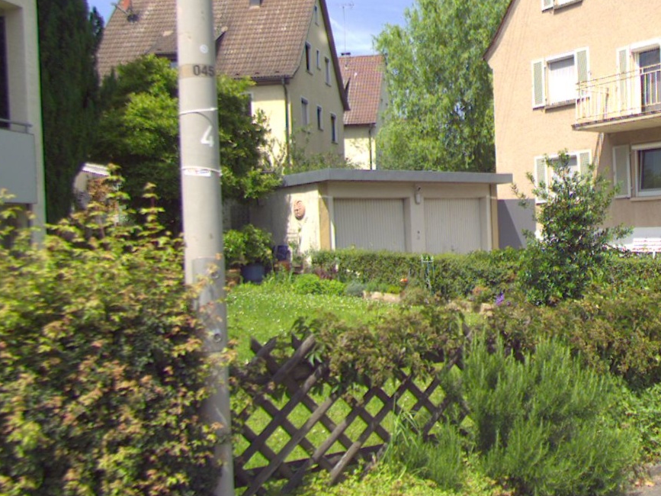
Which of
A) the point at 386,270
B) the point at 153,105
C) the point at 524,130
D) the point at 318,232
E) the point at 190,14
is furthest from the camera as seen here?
the point at 524,130

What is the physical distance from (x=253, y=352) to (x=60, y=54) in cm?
753

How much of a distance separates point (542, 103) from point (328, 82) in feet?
64.8

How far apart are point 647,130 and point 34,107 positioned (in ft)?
45.3

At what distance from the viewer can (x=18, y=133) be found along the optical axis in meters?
12.1

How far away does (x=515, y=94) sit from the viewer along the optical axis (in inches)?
884

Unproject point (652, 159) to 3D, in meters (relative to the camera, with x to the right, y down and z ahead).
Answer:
(8.25, -2.20, 18.43)

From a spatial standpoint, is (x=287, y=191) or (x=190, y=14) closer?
(x=190, y=14)

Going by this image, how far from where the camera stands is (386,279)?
14.7 metres

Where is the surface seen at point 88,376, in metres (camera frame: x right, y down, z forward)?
(-2.19, 1.14, 7.51)

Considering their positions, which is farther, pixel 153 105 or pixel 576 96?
pixel 576 96

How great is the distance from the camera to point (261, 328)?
33.1ft

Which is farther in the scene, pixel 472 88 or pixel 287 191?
pixel 472 88

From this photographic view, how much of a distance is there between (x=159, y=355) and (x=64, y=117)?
6.67 meters

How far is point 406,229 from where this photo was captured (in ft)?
63.0

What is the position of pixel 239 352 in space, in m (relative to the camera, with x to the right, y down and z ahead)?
(-0.91, 1.04, 8.12)

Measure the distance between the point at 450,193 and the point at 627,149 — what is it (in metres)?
4.79

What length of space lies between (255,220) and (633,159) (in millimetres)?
9819

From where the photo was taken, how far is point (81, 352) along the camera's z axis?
8.69 metres

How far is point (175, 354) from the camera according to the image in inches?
326

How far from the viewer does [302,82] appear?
116ft

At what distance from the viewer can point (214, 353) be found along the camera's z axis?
8.12 metres

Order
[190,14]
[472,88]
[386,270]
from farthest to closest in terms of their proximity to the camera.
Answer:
[472,88] > [386,270] > [190,14]
